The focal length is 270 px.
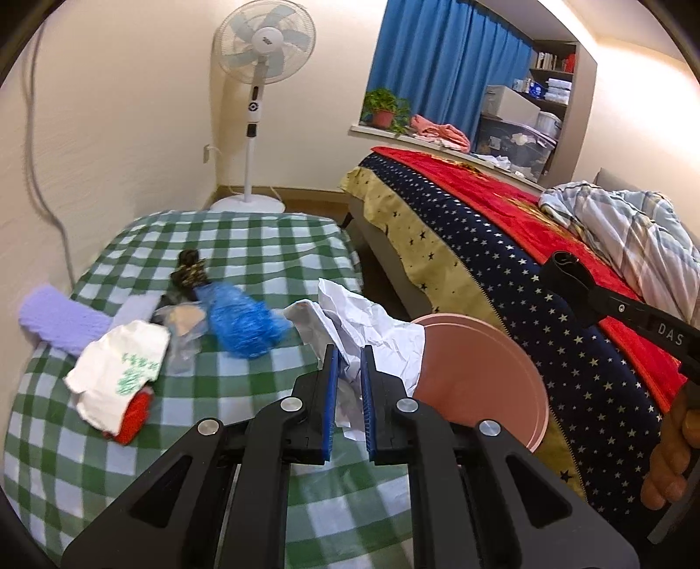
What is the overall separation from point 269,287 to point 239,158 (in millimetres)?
1296

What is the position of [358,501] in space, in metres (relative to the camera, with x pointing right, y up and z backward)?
(0.006, -0.171, -0.165)

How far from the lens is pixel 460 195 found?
0.558 m

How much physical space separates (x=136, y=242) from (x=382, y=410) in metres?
0.516

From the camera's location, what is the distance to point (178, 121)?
619 mm

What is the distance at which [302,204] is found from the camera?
4.909 ft

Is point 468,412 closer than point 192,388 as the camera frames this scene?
No

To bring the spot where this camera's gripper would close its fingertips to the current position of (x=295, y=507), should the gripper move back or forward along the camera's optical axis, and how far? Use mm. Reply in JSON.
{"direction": "forward", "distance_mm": 22}

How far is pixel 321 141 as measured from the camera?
1.372m

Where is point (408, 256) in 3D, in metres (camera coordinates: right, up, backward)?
(0.152, 0.079, -0.695)

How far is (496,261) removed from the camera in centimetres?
41.4

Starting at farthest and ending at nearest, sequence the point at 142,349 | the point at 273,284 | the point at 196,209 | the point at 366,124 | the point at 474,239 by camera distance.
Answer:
the point at 366,124, the point at 196,209, the point at 474,239, the point at 273,284, the point at 142,349

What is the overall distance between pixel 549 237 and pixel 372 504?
1.739 feet

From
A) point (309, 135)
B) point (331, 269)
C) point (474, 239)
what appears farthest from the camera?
point (309, 135)

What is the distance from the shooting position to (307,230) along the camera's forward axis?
1.675ft

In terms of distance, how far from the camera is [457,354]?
418 mm

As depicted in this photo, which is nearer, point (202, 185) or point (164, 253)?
point (164, 253)

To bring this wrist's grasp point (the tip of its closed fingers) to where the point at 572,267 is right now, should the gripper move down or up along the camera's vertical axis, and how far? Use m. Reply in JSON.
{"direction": "up", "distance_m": 0.050}

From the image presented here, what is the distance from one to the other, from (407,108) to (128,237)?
72.67 inches

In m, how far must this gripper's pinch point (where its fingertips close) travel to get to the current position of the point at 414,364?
0.053

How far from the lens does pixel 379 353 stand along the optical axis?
15.2 centimetres

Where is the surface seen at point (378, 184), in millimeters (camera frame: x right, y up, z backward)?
(95, 351, -879)

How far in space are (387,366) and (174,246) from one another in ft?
1.437

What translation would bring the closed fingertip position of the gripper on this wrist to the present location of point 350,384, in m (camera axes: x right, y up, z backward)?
(0.000, -0.015, 0.000)

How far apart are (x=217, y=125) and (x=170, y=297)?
1236 millimetres

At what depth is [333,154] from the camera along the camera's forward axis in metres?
1.441

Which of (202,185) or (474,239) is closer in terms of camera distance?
(474,239)
